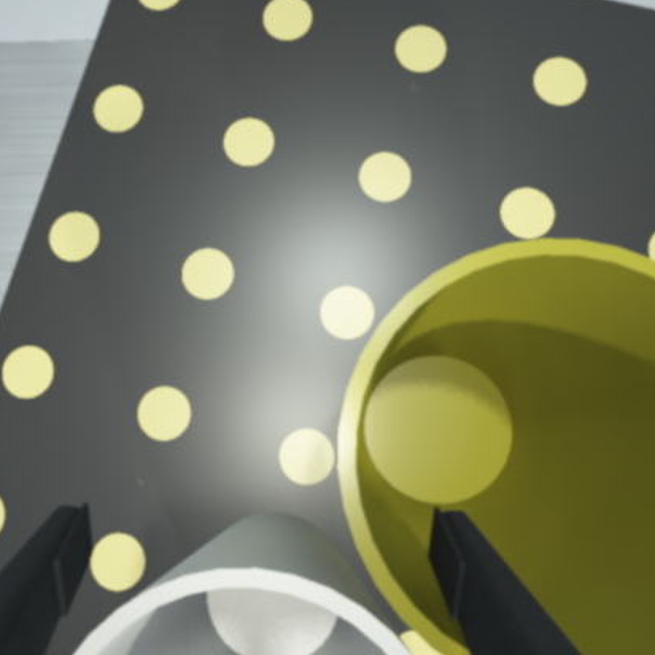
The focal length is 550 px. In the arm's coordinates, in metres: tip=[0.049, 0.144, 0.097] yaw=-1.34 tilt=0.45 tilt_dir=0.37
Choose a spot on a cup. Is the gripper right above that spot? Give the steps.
Cup: pixel (248, 631)
Where the gripper would land: (279, 470)
Error right in the image: about -0.010 m
Error up in the image: about -0.050 m
Image right, in the arm's axes = (cos(yaw), sin(yaw)) = (cos(-1.34), sin(-1.34)) = (0.229, -0.973)
Image up, in the arm's axes = (-sin(yaw), cos(yaw)) = (0.973, 0.229)
Move = error right * image right + error up * image up = -0.010 * (0.229, -0.973) + (-0.050) * (0.973, 0.229) = (-0.051, -0.002) m
Target = tip + move = (0.049, 0.144) + (-0.051, -0.002) = (-0.002, 0.142) m
Distance to move = sqrt((-0.051)^2 + (-0.002)^2) = 0.051 m
Lined up (within 0.02 m)? 0.051 >= 0.02, so no
